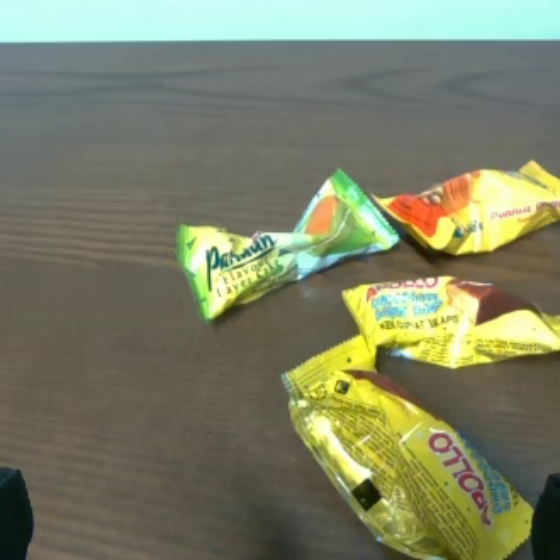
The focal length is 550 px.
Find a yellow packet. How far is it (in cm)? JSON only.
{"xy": [436, 503], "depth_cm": 19.9}
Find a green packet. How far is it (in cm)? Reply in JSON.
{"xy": [236, 265], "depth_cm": 29.3}
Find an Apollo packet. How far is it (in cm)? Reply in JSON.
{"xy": [482, 209], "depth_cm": 31.1}
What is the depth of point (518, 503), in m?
0.214
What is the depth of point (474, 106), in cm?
45.0
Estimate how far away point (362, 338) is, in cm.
26.3
